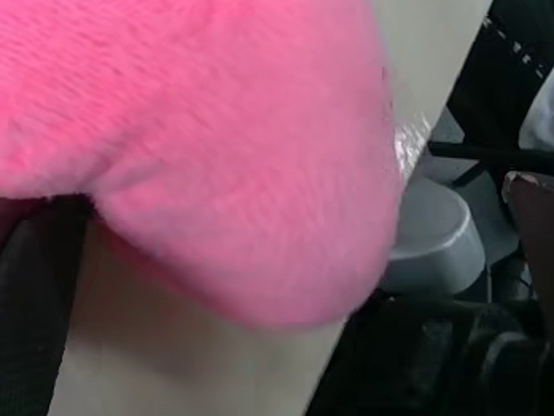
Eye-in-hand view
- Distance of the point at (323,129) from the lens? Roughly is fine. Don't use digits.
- Eight centimetres
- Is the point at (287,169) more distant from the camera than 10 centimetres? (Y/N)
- N
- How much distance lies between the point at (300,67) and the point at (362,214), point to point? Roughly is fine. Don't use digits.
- Two centimetres
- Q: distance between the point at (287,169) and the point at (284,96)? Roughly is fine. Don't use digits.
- One centimetre
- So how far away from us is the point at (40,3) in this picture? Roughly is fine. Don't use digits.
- Six centimetres
